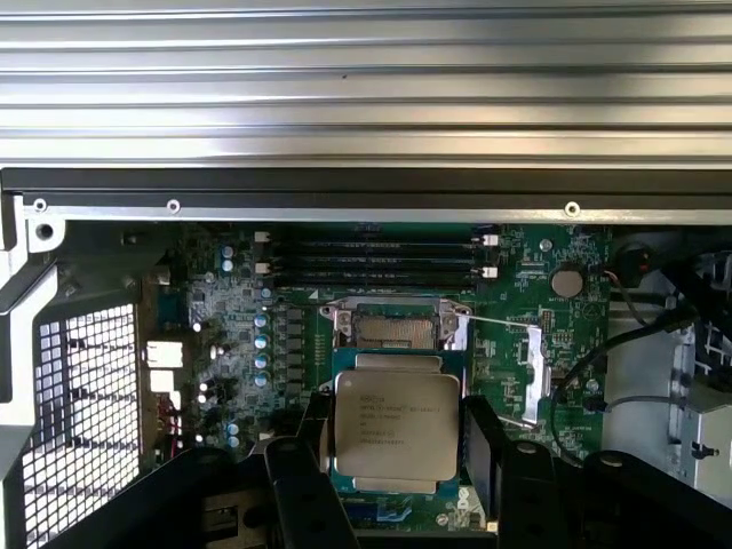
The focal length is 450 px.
How distant is the metal-framed socket at pixel [395, 329] from the cpu at pixel [395, 426]? Use inches. A rough figure will do.
About 7 inches.
which is nearer, the point at [677, 135] or the cpu at pixel [395, 426]
The cpu at pixel [395, 426].
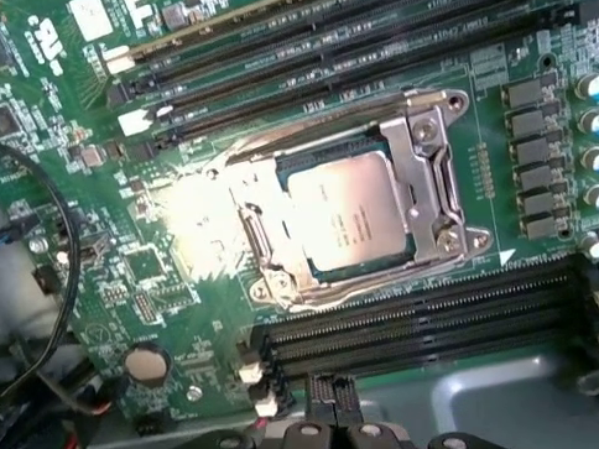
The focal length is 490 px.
How distant is the point at [404, 348] from the cpu at pixel [347, 210]? Use inches. A rough figure will do.
About 3 inches.
which is nearer, the green motherboard at pixel [175, 261] or the point at [563, 74]
The point at [563, 74].
